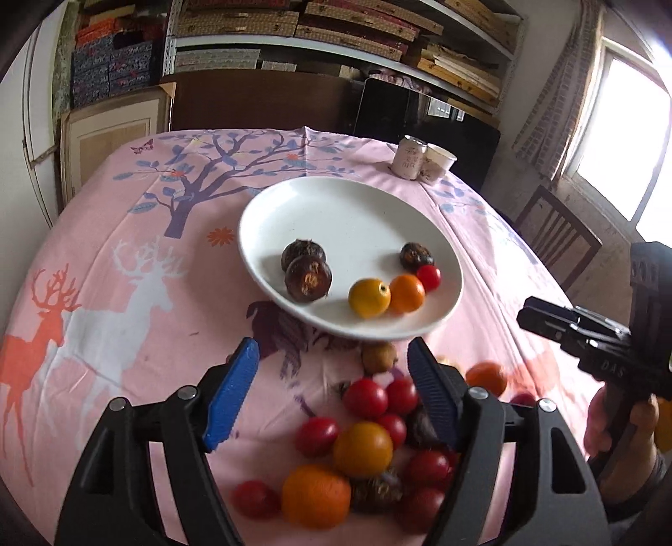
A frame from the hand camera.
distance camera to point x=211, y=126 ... 94 cm
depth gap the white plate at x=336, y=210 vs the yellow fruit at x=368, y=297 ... 14 cm
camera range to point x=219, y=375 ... 8 cm
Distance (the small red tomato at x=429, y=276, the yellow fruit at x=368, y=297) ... 9 cm
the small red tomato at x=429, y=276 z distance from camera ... 27 cm
